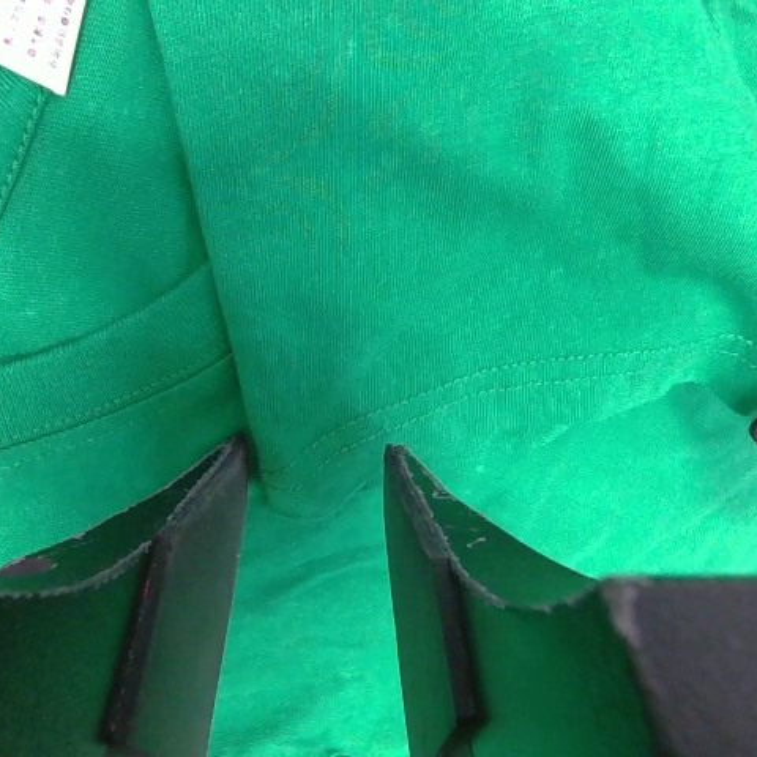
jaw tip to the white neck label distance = 100 millimetres
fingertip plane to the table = not found
